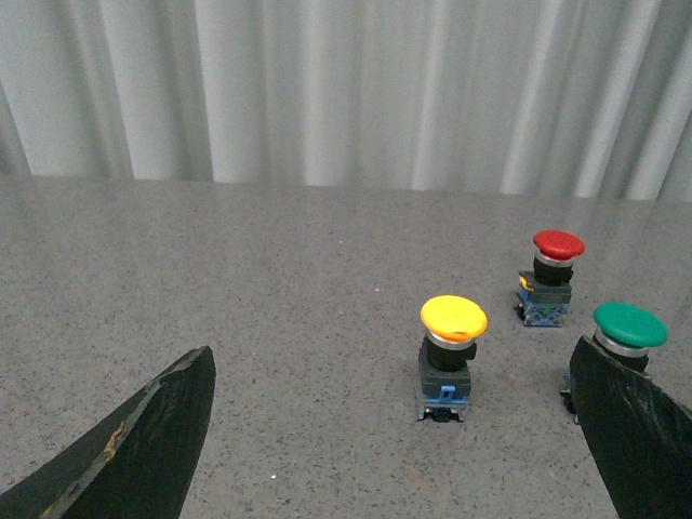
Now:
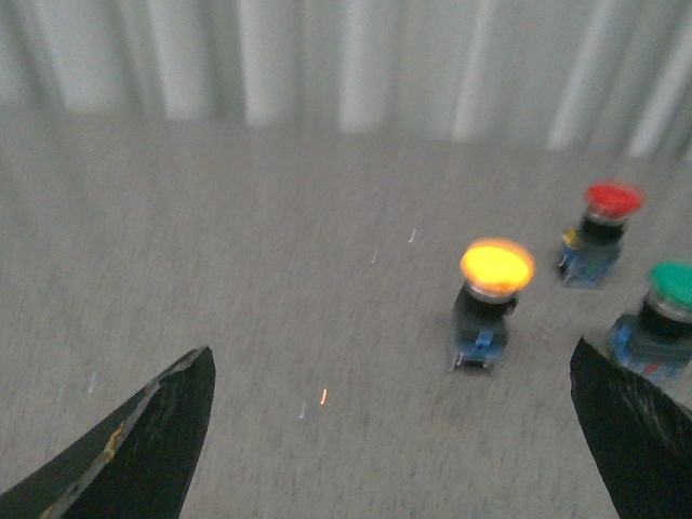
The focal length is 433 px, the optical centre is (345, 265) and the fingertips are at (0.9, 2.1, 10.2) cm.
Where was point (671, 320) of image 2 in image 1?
[621, 355]
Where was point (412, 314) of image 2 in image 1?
[381, 363]
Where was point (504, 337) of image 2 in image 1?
[469, 382]
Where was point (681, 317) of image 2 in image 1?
[628, 352]
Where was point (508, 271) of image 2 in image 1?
[465, 321]
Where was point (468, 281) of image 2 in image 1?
[429, 331]
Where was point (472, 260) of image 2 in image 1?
[430, 311]
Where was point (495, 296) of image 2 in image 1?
[457, 343]
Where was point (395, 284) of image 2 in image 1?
[363, 334]
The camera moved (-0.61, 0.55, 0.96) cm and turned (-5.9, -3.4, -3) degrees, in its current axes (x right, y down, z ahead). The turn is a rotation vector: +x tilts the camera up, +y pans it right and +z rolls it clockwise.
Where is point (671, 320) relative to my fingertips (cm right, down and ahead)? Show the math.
Same point in image 1: (621, 355)
Lens distortion: small, but the shift is too small to rely on once the turn is undone
Depth ≈ 23.4 cm
Right of the camera ≈ 17.9 cm
Down from the camera ≈ 3.0 cm
From the fingertips = (right, down, depth) - fingertips = (17.9, 3.0, 23.4) - (0.9, 2.1, 10.2) = (17.0, 0.9, 13.2) cm
If I closed now, would that point be between the fingertips? no
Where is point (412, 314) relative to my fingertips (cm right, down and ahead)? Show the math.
Same point in image 1: (381, 363)
Lens distortion: small
Without the rotation = (381, 363) rotated by (5.9, 3.4, 3) degrees = (402, 320)
Shift in x = 402 - 412 = -10 px
Pixels from centre = 402 - 345 = 57 px
Depth = (focal length · move right - pixels from centre · move ahead) / shift = (433 · (-0.61) - 57 · 0.96) / (-10) = (-264.13 - 54.72) / (-10) = -318.85 / (-10) = 31.9 cm
Right of the camera = (x - centre x) · depth / focal length = (412 - 345) · 31.9 / 433 = 4.9 cm
Down from the camera = (y - centre y) · depth / focal length = (314 - 265) · 31.9 / 433 = 3.6 cm
From the fingertips = (right, down, depth) - fingertips = (4.9, 3.6, 31.9) - (0.9, 2.1, 10.2) = (4.0, 1.5, 21.7) cm
If I closed now, would that point be between the fingertips? no
